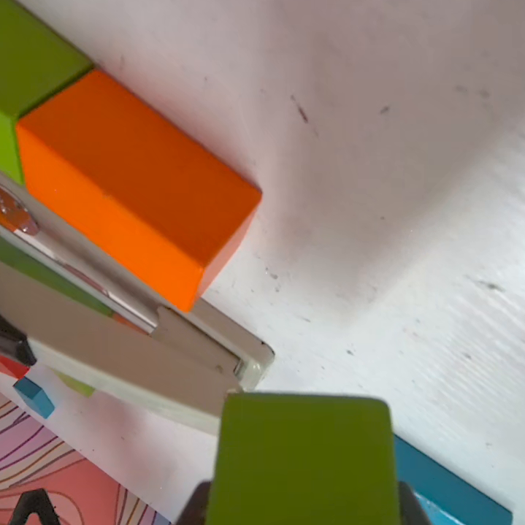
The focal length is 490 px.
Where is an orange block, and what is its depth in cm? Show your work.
Pixel: (127, 179)
Opposite edges: (36, 109), (229, 258)
Span in the image = √((229 − 36)² + (258 − 109)²) = 244 px
Physical span ≈ 6.2 cm
Distance from the camera = focal length × physical span ÷ span in the image = 490 × 6.2 ÷ 244 = 12.5 cm
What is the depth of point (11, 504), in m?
0.718
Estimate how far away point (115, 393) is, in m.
0.200
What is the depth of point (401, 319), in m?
0.152
